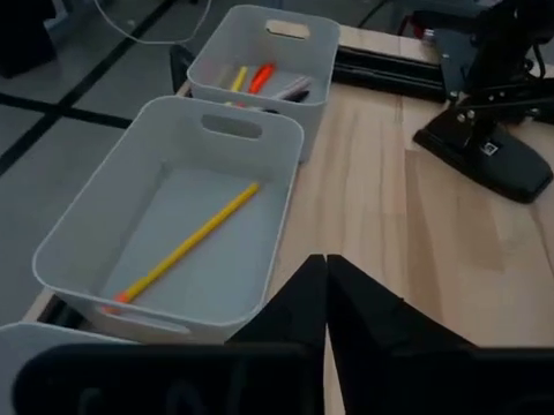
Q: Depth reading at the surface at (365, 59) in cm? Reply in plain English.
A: Somewhere near 54 centimeters.
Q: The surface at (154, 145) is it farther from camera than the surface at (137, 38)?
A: nope
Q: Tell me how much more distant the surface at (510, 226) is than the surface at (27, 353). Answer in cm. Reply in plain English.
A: Approximately 16 centimeters.
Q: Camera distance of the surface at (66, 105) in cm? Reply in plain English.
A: Looks like 175 centimeters.
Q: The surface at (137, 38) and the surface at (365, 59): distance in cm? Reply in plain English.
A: Roughly 204 centimeters in a straight line.
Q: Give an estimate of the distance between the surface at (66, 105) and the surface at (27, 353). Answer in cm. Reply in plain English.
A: Around 184 centimeters.
